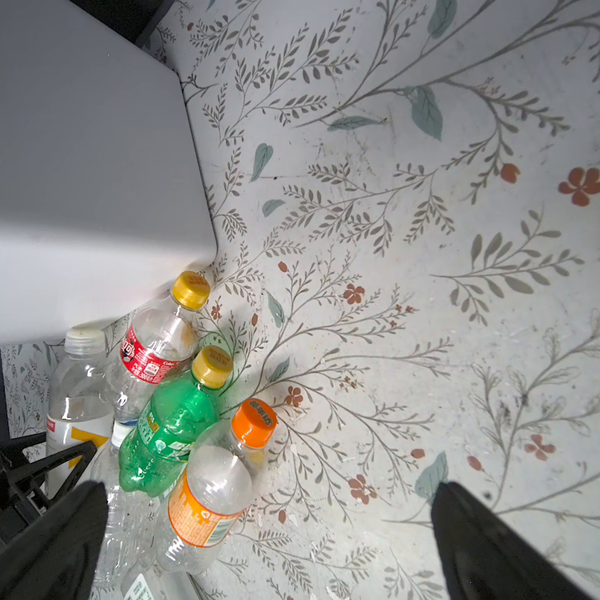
Query: On which side should I place a label so it sits over the green bottle at (180, 414), right or left?
A) right
B) left
Result: B) left
Query: Is 'go right' good advice for getting the gripper to the green bottle at (180, 414), judging by the camera view?
A) no
B) yes
Result: A) no
